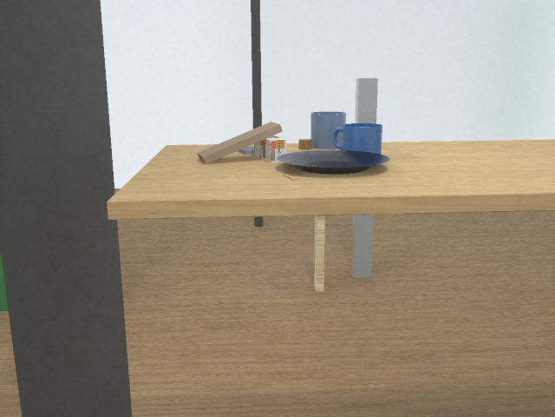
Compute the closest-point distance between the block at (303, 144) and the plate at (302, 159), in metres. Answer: 0.143 m.
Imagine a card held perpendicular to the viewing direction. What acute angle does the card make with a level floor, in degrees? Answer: 76 deg.
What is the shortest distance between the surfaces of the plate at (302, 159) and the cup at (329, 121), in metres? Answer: 0.150 m.
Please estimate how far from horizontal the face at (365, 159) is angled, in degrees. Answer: 20 deg.
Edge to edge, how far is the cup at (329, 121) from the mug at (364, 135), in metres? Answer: 0.081 m.
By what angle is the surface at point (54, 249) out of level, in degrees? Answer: 90 deg.
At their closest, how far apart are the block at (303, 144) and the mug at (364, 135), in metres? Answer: 0.091 m.
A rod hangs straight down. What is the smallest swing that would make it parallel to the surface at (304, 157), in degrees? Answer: 70 deg.
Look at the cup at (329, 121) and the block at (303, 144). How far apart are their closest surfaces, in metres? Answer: 0.008 m.
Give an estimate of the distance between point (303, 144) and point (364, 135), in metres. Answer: 0.203 m.
